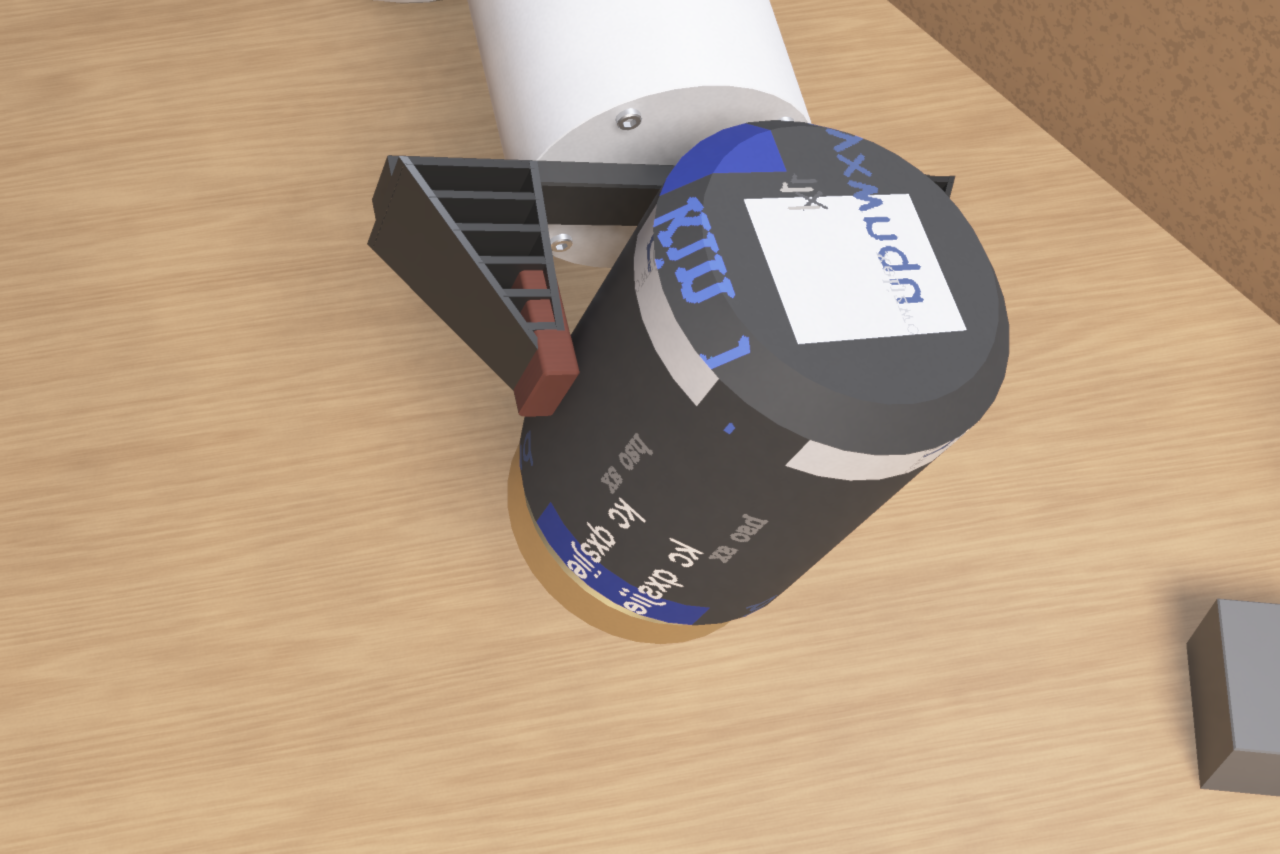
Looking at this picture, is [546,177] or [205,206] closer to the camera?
[546,177]

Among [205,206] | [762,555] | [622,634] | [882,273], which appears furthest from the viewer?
[205,206]

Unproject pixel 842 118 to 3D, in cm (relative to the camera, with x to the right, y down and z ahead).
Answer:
(7.8, -11.9, 57.9)

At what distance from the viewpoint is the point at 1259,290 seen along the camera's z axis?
0.52 m

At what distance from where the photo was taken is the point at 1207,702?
433 millimetres

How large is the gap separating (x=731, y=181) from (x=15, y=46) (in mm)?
464

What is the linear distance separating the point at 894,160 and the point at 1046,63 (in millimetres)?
320

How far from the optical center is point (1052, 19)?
0.54 metres

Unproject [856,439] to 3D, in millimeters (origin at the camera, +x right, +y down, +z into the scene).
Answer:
(34, 2, 237)

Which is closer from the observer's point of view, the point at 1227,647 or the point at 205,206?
the point at 1227,647

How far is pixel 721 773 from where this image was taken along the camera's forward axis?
438 mm

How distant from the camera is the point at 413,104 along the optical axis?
1.926ft

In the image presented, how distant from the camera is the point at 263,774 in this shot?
441 mm

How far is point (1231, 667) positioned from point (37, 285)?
418 mm

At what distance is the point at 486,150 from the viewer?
57.3 cm

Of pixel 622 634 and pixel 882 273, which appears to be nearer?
pixel 882 273

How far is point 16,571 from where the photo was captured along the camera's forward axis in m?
0.48

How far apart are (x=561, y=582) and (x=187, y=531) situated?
0.22 meters

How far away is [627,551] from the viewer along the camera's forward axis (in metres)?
0.28

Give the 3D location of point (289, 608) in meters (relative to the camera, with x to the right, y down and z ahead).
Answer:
(-0.109, 0.057, 0.470)

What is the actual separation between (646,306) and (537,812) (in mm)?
231

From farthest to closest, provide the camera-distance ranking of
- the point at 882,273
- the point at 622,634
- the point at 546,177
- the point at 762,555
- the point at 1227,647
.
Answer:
1. the point at 1227,647
2. the point at 622,634
3. the point at 546,177
4. the point at 762,555
5. the point at 882,273

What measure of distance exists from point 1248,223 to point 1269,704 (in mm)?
177
